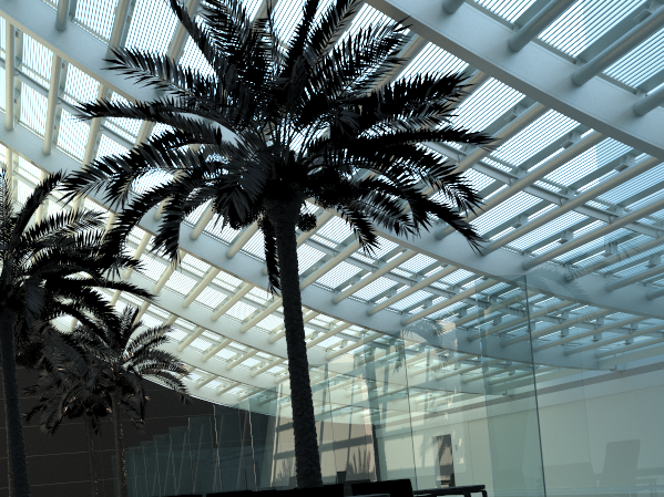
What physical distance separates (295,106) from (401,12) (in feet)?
7.39

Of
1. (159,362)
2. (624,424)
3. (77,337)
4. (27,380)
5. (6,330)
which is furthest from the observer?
(27,380)

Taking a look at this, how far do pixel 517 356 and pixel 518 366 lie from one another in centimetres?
9

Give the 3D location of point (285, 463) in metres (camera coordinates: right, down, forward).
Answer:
(-0.79, 3.64, 16.31)

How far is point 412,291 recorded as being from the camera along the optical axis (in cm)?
2222

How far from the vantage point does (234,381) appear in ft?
118

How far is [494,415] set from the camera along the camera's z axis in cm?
859

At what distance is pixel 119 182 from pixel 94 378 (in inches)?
666

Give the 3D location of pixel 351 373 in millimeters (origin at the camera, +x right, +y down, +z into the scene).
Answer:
(279, 1689, 13234)

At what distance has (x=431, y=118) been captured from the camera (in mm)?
13038

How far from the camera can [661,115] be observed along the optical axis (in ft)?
44.5

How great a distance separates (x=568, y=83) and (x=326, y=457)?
5925mm

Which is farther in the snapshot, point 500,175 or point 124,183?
point 500,175

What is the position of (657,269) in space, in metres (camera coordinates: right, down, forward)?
(2.37, 0.17, 7.28)

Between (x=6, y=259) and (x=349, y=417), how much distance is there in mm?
6813

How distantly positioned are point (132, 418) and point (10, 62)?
23.4 m

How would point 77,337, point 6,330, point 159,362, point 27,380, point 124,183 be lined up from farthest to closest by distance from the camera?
point 27,380 → point 159,362 → point 77,337 → point 6,330 → point 124,183

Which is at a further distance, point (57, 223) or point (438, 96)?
point (57, 223)

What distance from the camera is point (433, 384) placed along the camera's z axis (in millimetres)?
10789

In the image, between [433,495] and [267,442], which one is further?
[267,442]

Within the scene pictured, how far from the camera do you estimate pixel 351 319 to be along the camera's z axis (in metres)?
24.6

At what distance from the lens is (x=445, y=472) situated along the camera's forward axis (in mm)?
10483

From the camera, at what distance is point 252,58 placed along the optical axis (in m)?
11.5
